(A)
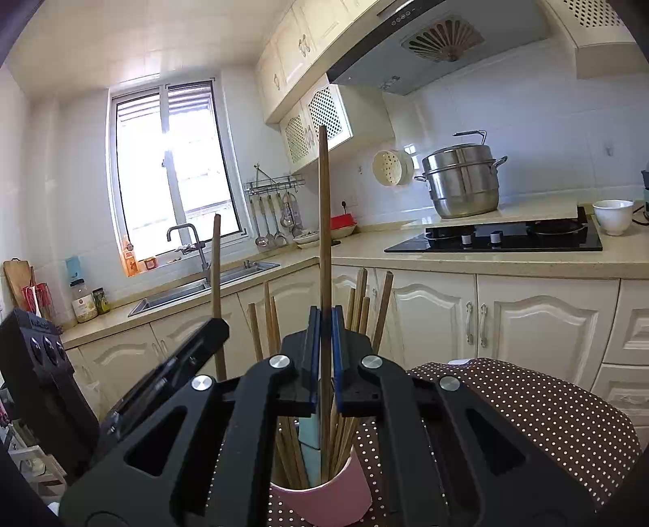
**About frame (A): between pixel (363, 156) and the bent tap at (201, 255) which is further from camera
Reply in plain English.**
I'd go with pixel (363, 156).

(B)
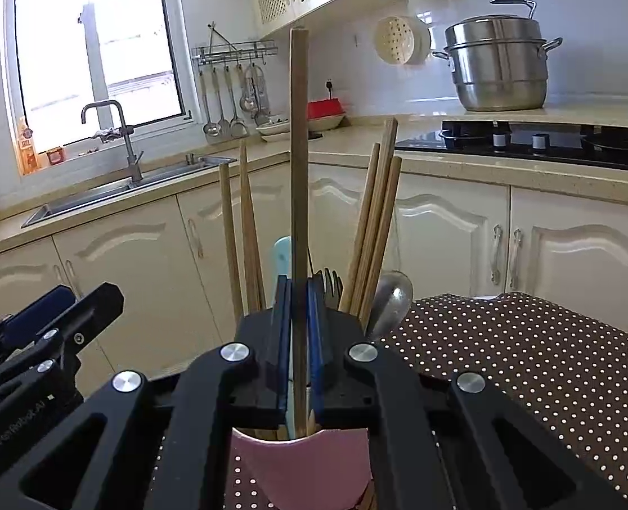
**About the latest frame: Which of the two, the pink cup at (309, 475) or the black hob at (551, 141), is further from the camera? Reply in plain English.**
The black hob is further.

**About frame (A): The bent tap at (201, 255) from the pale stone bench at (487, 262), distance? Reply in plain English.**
I'd say 4.5 ft.

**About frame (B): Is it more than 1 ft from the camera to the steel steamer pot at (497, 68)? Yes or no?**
Yes

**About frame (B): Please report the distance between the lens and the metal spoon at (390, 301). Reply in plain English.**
The camera is 0.6 ft from the metal spoon at (390, 301).

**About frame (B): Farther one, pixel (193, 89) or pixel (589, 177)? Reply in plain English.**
That's pixel (193, 89).

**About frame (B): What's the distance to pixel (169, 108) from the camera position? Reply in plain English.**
Depth: 4.9 ft.

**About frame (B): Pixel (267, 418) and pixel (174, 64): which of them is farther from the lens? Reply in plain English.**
My answer is pixel (174, 64).

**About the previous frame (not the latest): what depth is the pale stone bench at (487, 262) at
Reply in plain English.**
I'd estimate 1.7 ft.

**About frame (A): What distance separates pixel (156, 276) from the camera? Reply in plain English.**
Roughly 4.2 ft from the viewpoint.

